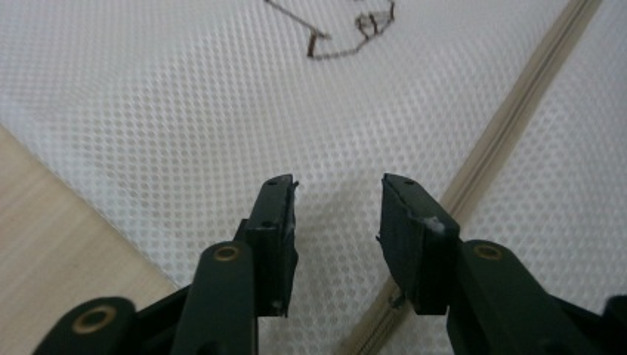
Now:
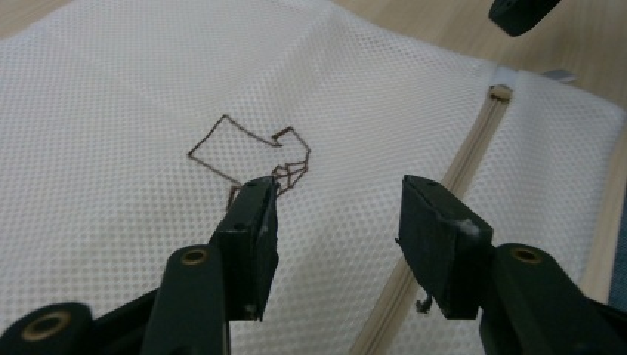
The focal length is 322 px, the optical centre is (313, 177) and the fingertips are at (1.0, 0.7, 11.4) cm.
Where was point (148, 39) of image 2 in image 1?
out of view
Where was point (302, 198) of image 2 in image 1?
[390, 46]
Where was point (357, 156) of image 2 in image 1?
[447, 8]
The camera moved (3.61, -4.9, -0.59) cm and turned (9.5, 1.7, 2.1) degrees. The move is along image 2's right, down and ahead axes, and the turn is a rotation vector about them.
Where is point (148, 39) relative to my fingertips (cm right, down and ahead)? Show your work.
In image 1: out of view, so can't triangulate
Depth ≈ 23.7 cm
Right of the camera ≈ -12.3 cm
Down from the camera ≈ -10.3 cm
From the fingertips = (right, down, depth) − fingertips = (-12.3, -10.3, 23.7) − (1.0, 0.7, 11.4) = (-13.3, -11.0, 12.3) cm
If I closed now, would that point be between the fingertips? no
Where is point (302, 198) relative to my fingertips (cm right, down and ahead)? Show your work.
In image 1: (390, 46)
Lens distortion: small
Without the rotation = (390, 46) rotated by (-9.5, -1.7, -2.1) degrees = (373, 103)
Shift in y = 103 − 198 = -95 px
Pixels from centre = 103 − 177 = -74 px
Depth = (focal length × move down − pixels from centre × move ahead) ÷ shift = (322 × (-4.9) − (-74) × (-0.59)) ÷ (-95) = (-1577.8 − 43.66) ÷ (-95) = -1621.46 ÷ (-95) = 17.1 cm
Right of the camera = (x − centre x) × depth ÷ focal length = (302 − 313) × 17.1 ÷ 322 = -0.6 cm
Down from the camera = (y − centre y) × depth ÷ focal length = (198 − 177) × 17.1 ÷ 322 = 1.1 cm
From the fingertips = (right, down, depth) − fingertips = (-0.6, 1.1, 17.1) − (1.0, 0.7, 11.4) = (-1.6, 0.4, 5.7) cm
If I closed now, would that point be between the fingertips? no
